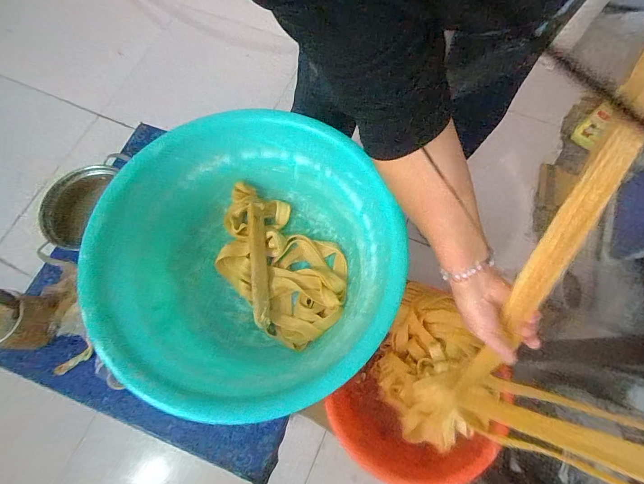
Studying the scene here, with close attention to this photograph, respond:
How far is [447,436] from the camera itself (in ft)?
2.454

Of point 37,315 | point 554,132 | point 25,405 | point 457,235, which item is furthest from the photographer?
point 554,132

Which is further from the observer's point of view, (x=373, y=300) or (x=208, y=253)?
(x=208, y=253)

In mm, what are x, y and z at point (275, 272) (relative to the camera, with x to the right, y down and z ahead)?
(-80, 52, 582)

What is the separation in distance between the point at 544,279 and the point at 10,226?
1.445 metres

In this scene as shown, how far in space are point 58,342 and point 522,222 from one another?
1.225 m

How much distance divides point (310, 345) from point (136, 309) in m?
0.262

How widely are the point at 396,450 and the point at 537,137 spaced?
1.083 metres

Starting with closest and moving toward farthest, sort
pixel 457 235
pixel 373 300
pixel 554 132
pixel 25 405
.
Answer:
pixel 457 235
pixel 373 300
pixel 25 405
pixel 554 132

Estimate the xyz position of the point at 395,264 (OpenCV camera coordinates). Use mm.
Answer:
(95, 29, 436)

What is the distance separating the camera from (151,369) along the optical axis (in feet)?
1.410

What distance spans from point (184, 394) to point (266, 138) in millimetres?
387

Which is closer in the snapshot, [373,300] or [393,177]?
[393,177]

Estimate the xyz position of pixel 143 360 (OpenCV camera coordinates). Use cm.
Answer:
(-23.0, 15.2, 43.5)

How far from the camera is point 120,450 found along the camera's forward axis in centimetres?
90.5

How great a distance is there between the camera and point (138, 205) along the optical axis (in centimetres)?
50.6

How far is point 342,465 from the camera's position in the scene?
884mm

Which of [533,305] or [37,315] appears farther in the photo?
[37,315]

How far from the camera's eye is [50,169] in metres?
1.226

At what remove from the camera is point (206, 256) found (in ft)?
2.007

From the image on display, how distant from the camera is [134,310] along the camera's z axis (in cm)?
48.6

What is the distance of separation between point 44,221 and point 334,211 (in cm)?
46.4

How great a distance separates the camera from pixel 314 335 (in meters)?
0.542
